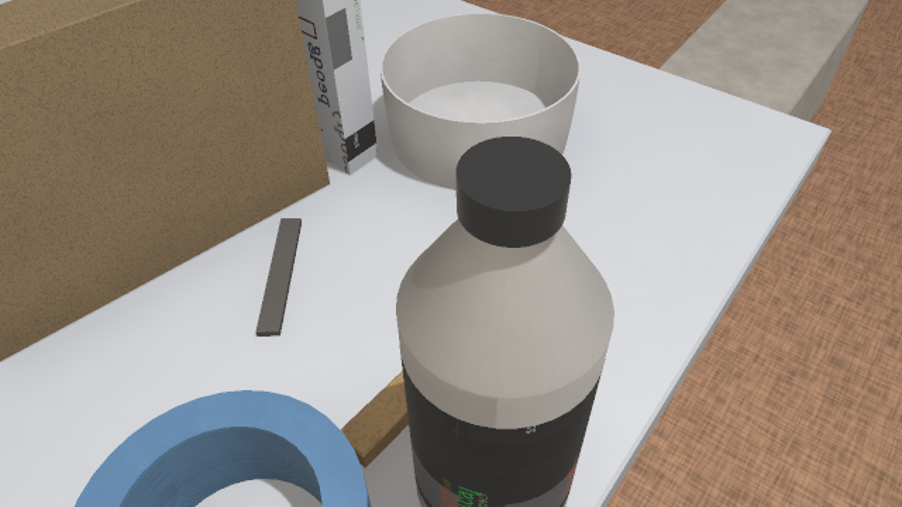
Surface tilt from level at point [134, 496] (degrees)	89°
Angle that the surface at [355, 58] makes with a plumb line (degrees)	0°
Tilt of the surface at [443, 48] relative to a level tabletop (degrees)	87°
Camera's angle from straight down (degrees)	43°
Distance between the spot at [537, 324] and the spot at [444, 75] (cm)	36 cm
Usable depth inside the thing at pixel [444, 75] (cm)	5 cm
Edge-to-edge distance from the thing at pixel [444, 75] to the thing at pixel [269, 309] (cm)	8 cm
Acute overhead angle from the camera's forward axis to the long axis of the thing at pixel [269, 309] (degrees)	0°
